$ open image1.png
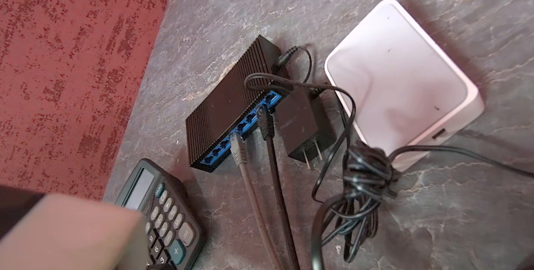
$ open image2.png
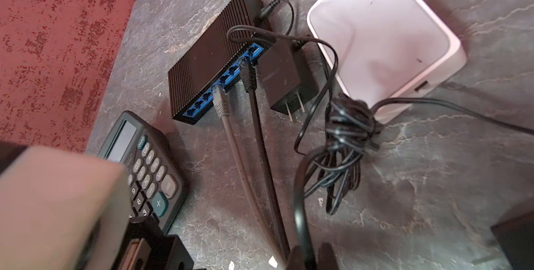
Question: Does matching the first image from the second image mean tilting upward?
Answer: yes

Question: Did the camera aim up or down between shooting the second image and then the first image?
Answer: up

